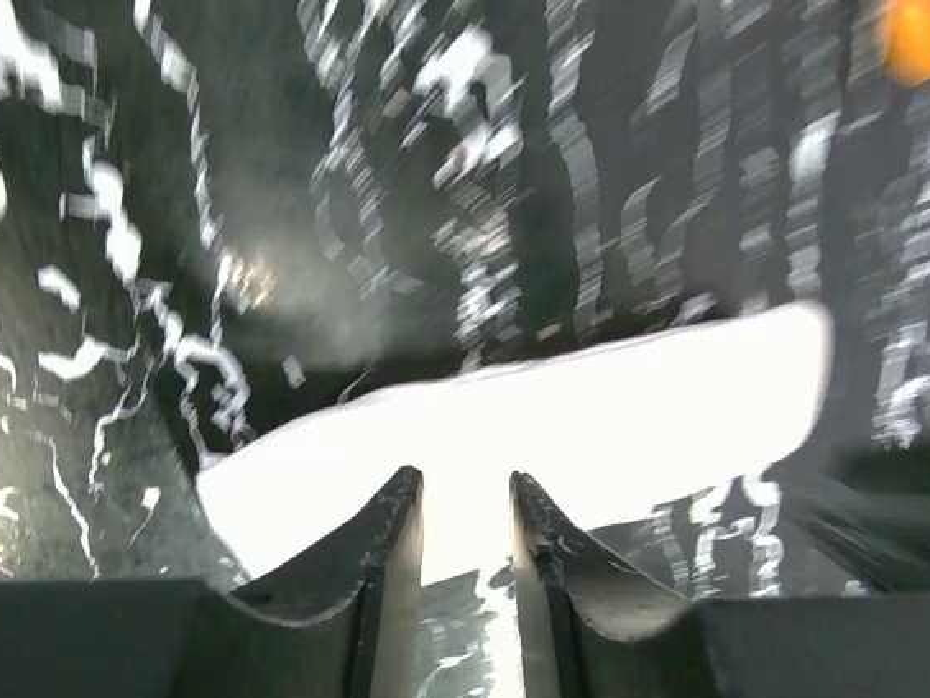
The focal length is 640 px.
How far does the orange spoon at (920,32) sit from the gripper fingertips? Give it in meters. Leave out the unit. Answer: 0.324
